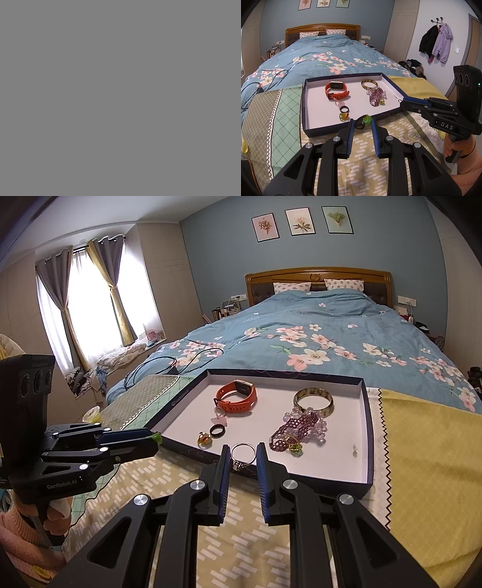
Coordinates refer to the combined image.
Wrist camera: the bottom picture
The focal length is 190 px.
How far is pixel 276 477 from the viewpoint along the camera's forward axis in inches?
3.46

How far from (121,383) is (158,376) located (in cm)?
61.4

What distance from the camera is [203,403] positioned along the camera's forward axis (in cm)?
32.6

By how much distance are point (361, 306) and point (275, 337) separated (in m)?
1.212

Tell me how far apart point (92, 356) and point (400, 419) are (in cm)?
272.9

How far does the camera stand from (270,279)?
1.865 metres

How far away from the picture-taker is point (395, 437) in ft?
0.582

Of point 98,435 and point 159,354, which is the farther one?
point 159,354

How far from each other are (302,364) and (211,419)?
0.342m

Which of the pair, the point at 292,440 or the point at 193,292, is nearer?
the point at 292,440

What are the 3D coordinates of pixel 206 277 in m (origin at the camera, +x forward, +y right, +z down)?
(2.301, -0.530, -1.935)

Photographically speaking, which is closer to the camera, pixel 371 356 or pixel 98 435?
pixel 98 435

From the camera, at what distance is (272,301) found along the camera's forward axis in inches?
63.93

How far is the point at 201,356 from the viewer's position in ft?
2.846

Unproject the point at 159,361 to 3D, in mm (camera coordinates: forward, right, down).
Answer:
(879, -429, -224)

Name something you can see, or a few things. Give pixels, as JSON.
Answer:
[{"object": "silver ring", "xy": [243, 454]}]

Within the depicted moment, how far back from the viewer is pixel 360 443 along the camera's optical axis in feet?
0.625

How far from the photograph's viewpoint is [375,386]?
379mm
